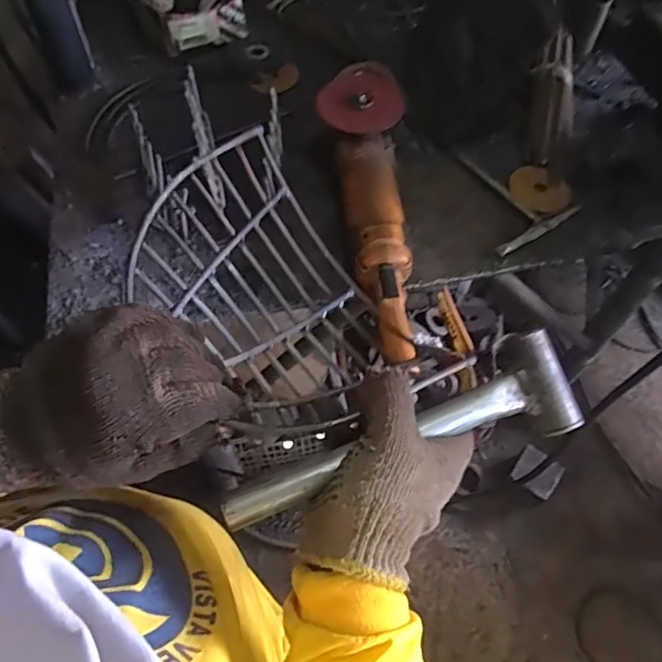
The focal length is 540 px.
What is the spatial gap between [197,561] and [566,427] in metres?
0.27

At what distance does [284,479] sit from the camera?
1.101 feet

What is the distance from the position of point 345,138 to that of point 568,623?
3.999 feet

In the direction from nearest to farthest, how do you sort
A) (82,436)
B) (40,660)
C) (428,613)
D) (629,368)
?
(40,660) < (82,436) < (428,613) < (629,368)

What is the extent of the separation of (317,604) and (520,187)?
56.5 cm

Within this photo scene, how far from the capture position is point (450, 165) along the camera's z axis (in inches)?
28.06

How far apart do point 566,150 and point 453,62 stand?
7.53 inches

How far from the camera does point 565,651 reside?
1209 millimetres

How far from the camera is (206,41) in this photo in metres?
0.80

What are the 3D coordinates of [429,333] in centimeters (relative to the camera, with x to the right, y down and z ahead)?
(26.7, 0.7, 147.1)

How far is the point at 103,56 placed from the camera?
2.540ft

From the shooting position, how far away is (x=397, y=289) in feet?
1.79

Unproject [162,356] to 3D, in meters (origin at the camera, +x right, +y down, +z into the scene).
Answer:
(-0.097, 0.015, 0.312)

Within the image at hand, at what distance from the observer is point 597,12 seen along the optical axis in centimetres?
77.3

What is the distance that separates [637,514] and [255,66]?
1.34 meters

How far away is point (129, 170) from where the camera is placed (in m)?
0.67

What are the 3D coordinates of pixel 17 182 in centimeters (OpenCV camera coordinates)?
(-77.4, -36.8, 133.5)

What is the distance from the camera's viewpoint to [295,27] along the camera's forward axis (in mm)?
871

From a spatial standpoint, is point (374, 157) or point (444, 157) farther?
point (444, 157)

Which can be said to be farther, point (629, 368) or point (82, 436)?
point (629, 368)

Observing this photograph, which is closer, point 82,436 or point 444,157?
point 82,436

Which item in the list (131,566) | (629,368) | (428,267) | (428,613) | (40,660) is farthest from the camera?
(629,368)

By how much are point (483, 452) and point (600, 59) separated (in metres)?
0.92
